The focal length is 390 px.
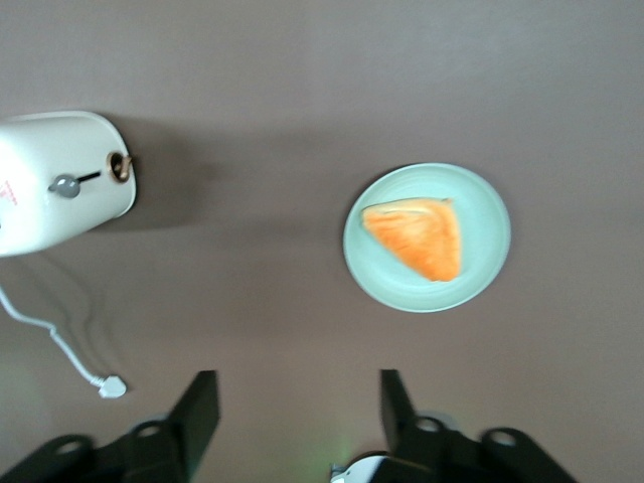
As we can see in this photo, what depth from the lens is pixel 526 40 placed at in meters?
0.409

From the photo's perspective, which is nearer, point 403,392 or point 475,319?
point 403,392

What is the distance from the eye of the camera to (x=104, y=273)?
0.575 metres

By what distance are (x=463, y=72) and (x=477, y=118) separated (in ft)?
0.173

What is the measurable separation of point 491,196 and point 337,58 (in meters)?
0.241

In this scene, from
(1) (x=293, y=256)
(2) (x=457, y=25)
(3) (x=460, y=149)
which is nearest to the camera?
(2) (x=457, y=25)

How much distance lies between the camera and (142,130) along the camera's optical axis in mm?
488

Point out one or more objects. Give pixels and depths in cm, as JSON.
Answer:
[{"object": "button", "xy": [65, 186], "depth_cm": 36.8}]

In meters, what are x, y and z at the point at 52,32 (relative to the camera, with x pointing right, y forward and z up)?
(-0.324, 0.456, 0.249)

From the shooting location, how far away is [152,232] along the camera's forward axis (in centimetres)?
54.1

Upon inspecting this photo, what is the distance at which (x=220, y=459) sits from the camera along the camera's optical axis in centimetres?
69.7

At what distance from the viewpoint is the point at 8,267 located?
58.9 centimetres

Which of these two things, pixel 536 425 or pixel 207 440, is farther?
pixel 536 425

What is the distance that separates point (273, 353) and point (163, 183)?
295 millimetres

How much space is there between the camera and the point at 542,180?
461mm

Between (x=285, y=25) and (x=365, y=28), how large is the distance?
0.089 meters

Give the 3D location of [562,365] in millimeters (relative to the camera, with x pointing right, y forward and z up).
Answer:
(340, 552, -178)

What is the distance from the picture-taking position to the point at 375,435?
63.7cm
